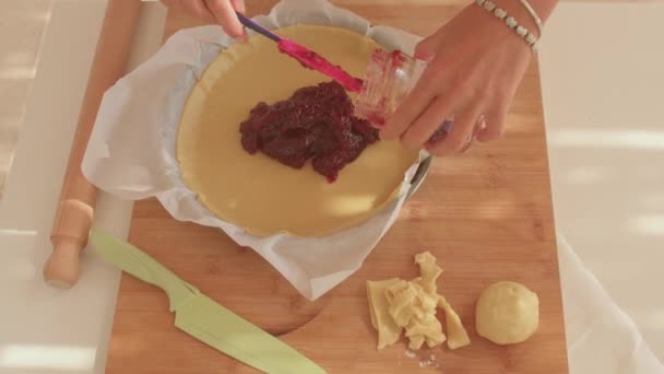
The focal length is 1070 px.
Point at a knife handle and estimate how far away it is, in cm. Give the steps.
Position in the image: (141, 266)
Opposite edges: (90, 234), (190, 296)
Apparent size = √((190 - 90)² + (296 - 234)²) = 118 px
True size ≈ 11.6 cm
Distance = focal length × true size / apparent size = 1070 × 11.6 / 118 = 105.2 cm
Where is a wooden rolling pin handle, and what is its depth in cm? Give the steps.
Position in the image: (69, 244)
Opposite edges: (57, 287), (80, 200)
Apparent size = √((80 - 57)² + (287 - 200)²) = 90 px
True size ≈ 8.9 cm
Distance = focal length × true size / apparent size = 1070 × 8.9 / 90 = 105.8 cm
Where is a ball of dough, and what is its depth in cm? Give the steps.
Position in the image: (507, 313)
Opposite edges: (475, 323), (538, 303)
Apparent size = √((538 - 475)² + (323 - 303)²) = 66 px
True size ≈ 6.2 cm
Distance = focal length × true size / apparent size = 1070 × 6.2 / 66 = 100.5 cm
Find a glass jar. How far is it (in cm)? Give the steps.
Position in the image: (387, 84)
Opposite edges: (365, 117), (406, 55)
Apparent size = √((406 - 365)² + (117 - 55)²) = 74 px
True size ≈ 6.9 cm
Distance = focal length × true size / apparent size = 1070 × 6.9 / 74 = 99.8 cm
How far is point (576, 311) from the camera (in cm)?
107.7
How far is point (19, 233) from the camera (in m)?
1.110
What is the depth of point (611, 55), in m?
1.189
